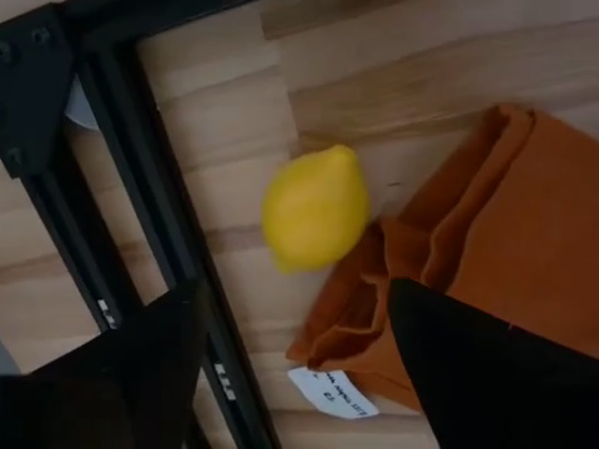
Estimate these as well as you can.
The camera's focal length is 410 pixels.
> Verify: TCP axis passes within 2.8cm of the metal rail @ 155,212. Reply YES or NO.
NO
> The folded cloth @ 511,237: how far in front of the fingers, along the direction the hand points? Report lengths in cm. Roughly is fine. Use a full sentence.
The axial distance from the jaws to the folded cloth @ 511,237 is 5cm.
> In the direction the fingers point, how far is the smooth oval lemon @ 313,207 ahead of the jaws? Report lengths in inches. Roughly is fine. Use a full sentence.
Moving straight along its axis, the tool tip reaches the level of the smooth oval lemon @ 313,207 after 2in.
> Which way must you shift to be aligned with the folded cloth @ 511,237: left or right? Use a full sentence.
For alignment with the folded cloth @ 511,237, the direction of travel is right.
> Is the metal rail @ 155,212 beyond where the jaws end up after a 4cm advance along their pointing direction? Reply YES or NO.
YES
